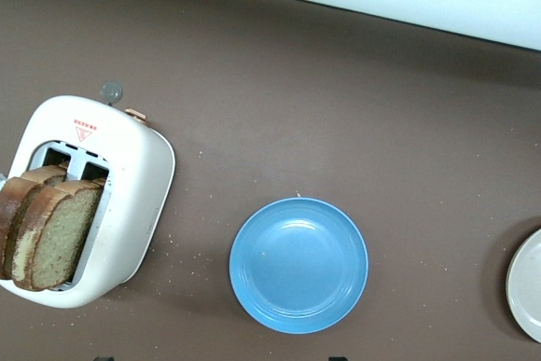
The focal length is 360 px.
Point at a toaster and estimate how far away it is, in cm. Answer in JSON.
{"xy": [106, 142], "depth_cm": 36.2}
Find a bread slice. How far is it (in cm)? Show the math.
Pixel: (57, 221)
Edge pixels: (33, 290), (70, 181)
Size in pixels = sqrt((70 - 33)^2 + (290 - 181)^2) = 115 px
True size: about 10.4 cm
Distance from the camera = focal length * true size / size in pixels = 360 * 10.4 / 115 = 32.6 cm
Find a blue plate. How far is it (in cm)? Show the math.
Pixel: (299, 261)
Edge pixels: (229, 265), (367, 265)
Size in pixels = 367 - 229 = 138 px
True size: about 19.8 cm
Distance from the camera = focal length * true size / size in pixels = 360 * 19.8 / 138 = 51.7 cm
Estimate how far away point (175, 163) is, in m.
0.524
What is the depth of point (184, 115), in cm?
51.8
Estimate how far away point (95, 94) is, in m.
0.513
